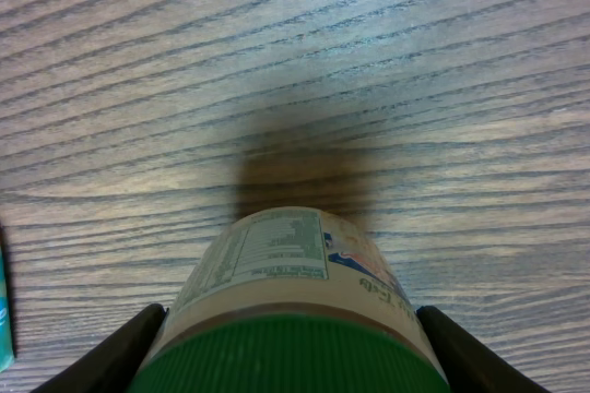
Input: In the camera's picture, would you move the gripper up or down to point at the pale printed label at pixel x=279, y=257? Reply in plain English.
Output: Up, in the image.
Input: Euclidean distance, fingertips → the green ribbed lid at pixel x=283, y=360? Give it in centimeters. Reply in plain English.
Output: It measures 4.0cm.
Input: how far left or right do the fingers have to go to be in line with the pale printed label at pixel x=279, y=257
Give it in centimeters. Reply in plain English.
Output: 0.5cm to the left, more or less.
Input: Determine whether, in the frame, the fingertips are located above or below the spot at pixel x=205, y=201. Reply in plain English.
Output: In the frame, the fingertips are below the spot at pixel x=205, y=201.
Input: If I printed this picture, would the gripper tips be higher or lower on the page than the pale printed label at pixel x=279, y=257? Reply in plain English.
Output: The gripper tips are lower in the picture.
